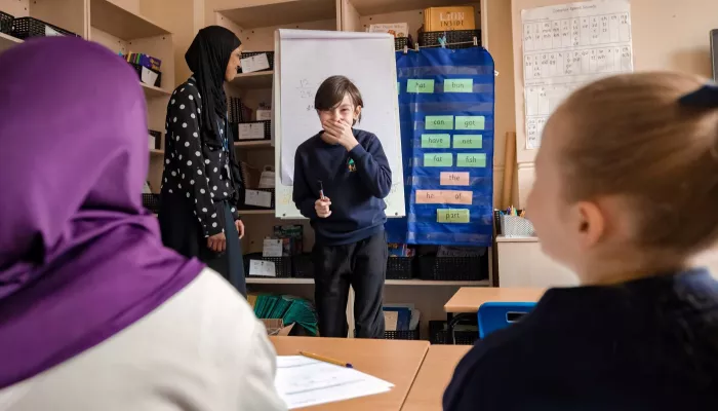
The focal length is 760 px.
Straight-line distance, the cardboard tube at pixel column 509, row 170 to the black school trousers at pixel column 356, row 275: 153 cm.
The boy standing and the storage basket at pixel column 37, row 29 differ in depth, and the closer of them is the boy standing.
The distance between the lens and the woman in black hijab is 335 cm.
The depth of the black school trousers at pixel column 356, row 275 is 317 cm.
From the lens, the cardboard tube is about 434 cm away.
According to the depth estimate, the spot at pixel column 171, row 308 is 155 cm from the camera.
